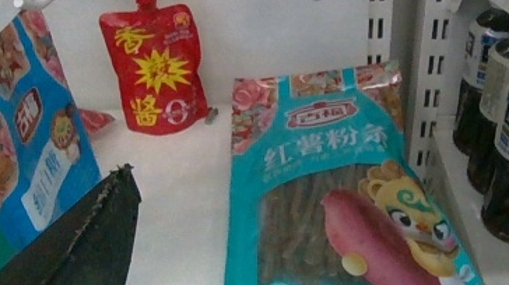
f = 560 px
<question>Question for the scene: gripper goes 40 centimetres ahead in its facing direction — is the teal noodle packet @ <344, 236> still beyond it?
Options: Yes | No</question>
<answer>No</answer>
